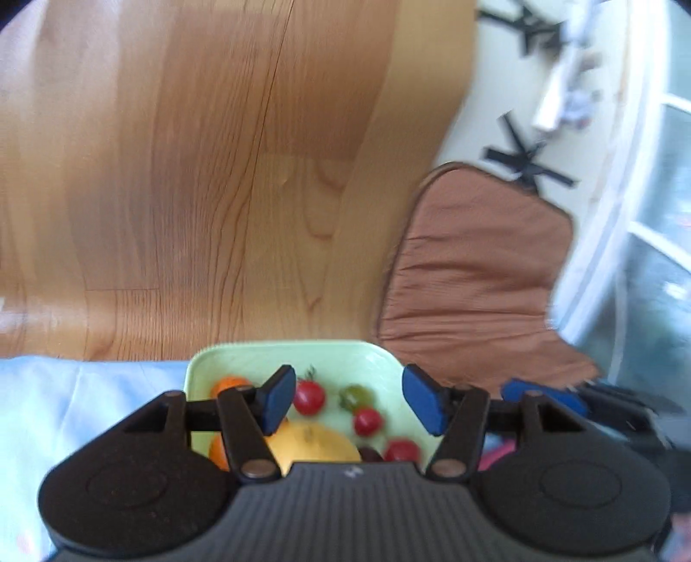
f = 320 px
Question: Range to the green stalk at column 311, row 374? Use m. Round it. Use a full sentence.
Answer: In camera coordinates, the green stalk at column 311, row 374 has a depth of 0.27 meters.

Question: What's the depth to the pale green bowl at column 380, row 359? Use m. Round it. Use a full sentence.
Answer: Along the camera's viewing axis, the pale green bowl at column 380, row 359 is 0.27 meters out.

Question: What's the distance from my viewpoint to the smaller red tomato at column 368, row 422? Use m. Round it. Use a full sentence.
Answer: The photo places the smaller red tomato at column 368, row 422 at a depth of 0.24 meters.

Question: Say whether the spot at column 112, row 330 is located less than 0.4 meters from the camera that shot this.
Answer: yes

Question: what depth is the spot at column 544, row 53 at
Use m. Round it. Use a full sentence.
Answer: The distance between the lens and the spot at column 544, row 53 is 0.27 meters.

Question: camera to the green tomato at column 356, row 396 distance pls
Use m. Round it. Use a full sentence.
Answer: From where the picture was taken, the green tomato at column 356, row 396 is about 0.26 meters away.

